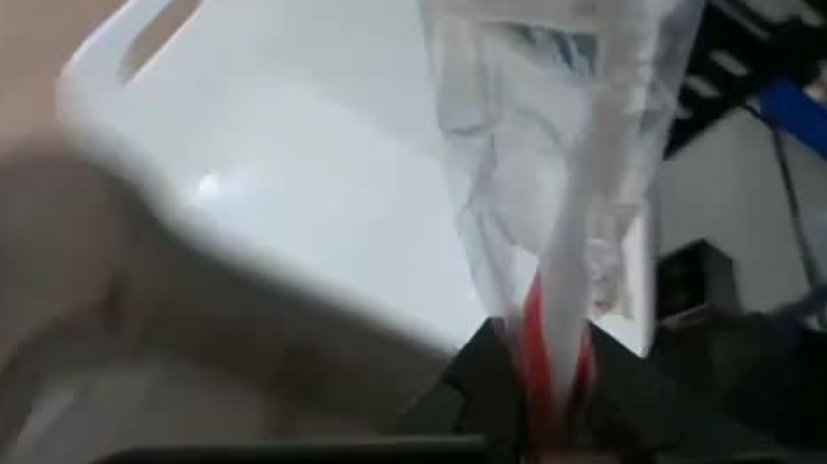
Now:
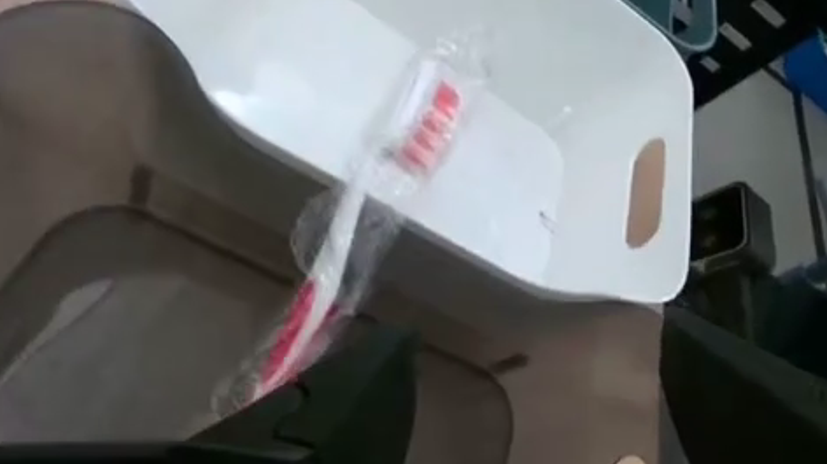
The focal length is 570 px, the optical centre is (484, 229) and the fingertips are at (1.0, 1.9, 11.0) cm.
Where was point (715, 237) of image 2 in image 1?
[685, 294]
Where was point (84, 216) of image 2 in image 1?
[59, 322]
